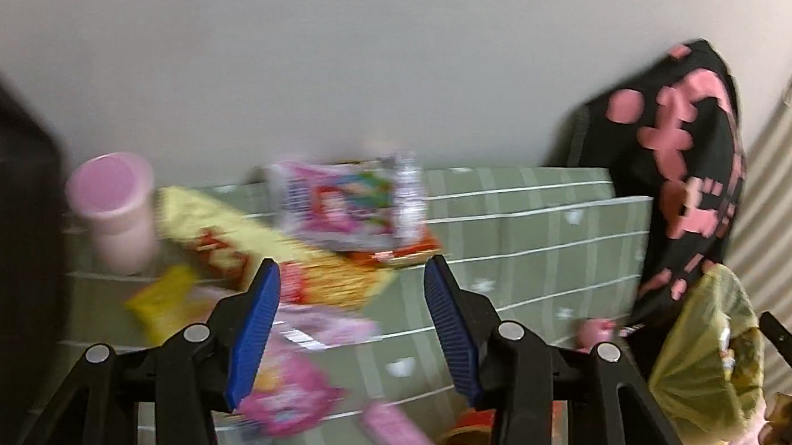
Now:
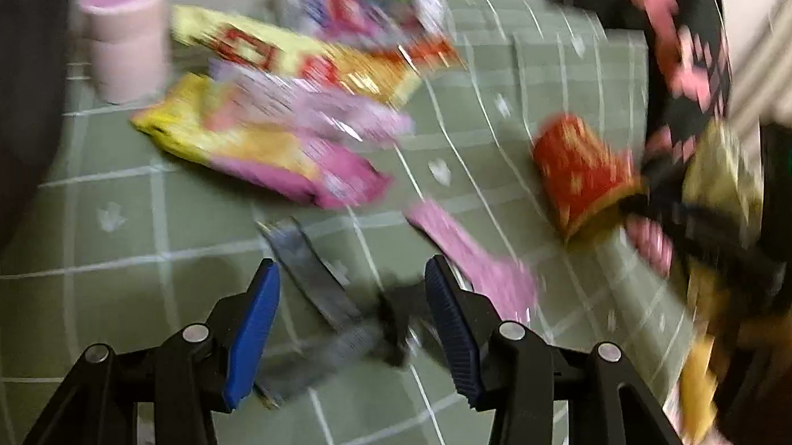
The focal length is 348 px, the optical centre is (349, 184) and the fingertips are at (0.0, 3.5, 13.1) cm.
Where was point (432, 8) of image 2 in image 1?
[412, 212]
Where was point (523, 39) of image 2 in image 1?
[514, 213]
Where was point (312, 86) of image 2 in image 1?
[282, 299]
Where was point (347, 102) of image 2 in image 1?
[314, 316]
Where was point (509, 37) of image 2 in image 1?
[499, 212]
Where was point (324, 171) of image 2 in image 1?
[285, 382]
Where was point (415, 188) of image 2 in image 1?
[368, 394]
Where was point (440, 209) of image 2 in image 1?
[391, 406]
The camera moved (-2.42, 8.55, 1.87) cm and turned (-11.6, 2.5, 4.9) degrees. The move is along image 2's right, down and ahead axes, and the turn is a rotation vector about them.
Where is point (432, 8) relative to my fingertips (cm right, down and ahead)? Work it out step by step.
Match in image 1: (412, 212)
Lens distortion: too large to triangulate
Depth ≈ 20.3 cm
Right of the camera ≈ 5.4 cm
Down from the camera ≈ -11.5 cm
From the fingertips = (right, down, depth) - fingertips = (5.4, -11.5, 20.3) - (0.0, 3.5, 13.1) = (5.4, -15.0, 7.2) cm
Would the fingertips close on that exact spot? no
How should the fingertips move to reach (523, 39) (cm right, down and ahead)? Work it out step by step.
Match in image 1: (514, 213)
Lens distortion: too large to triangulate
Depth ≈ 25.7 cm
Right of the camera ≈ 15.2 cm
Down from the camera ≈ -12.6 cm
From the fingertips = (right, down, depth) - fingertips = (15.2, -12.6, 25.7) - (0.0, 3.5, 13.1) = (15.2, -16.1, 12.6) cm
Would the fingertips close on that exact spot? no
